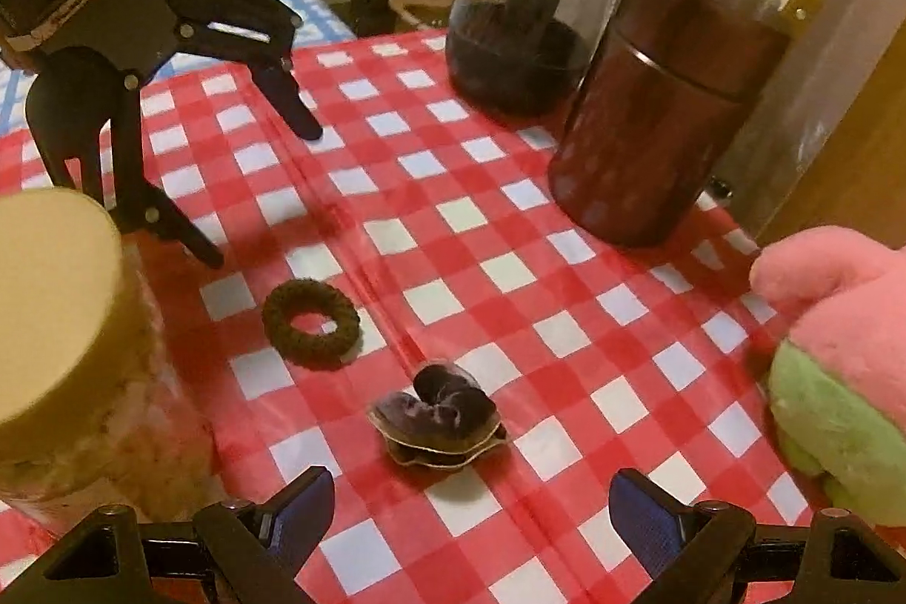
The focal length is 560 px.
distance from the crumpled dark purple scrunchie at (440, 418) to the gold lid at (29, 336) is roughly 16.6cm
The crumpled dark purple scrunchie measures 5.5cm across.
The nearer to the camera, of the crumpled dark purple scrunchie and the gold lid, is the gold lid.
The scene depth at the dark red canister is 30.3cm.
